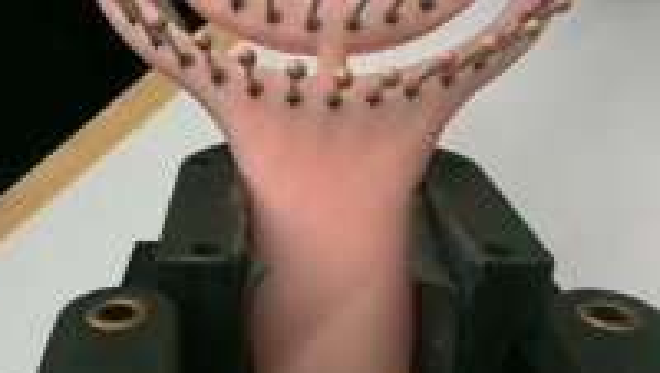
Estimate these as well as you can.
**Depth estimate for the spot at pixel (622, 358), please. (Unit: mm) Just the number.**
69

**the spot at pixel (381, 295) further than 200 millimeters from cam**
no

**Find the distance between the spot at pixel (325, 34) and the camera. (Unit: mm) Just the number.**
95

**What's the distance to the spot at pixel (163, 163) from the camera position in mm? Just the number.**
389

**Which is further into the scene, the spot at pixel (84, 41) or the spot at pixel (579, 229)?**
spot at pixel (84, 41)

**Estimate the real-world distance between the spot at pixel (381, 295) and the spot at pixel (31, 21). (Unit: mm) Just the number.**
1641

**depth of the spot at pixel (31, 21)
(Unit: mm) Just the number.**
1549

**Can you measure the spot at pixel (579, 229) to the spot at pixel (84, 41) in mm? Just the number.**
1566

